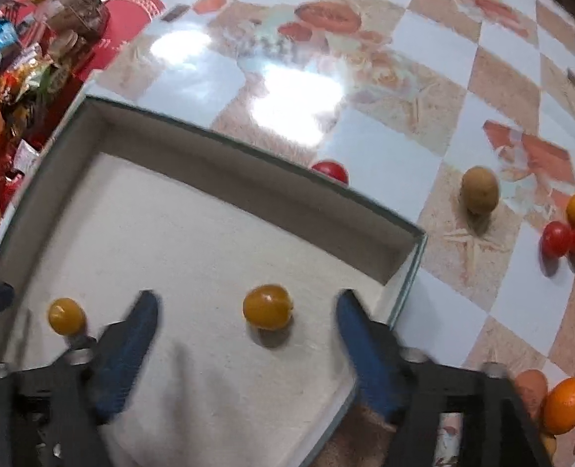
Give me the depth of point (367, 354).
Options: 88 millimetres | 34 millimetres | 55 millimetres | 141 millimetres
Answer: 88 millimetres
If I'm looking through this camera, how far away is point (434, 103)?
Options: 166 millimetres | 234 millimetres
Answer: 166 millimetres
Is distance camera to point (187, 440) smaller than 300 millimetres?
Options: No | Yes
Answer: Yes
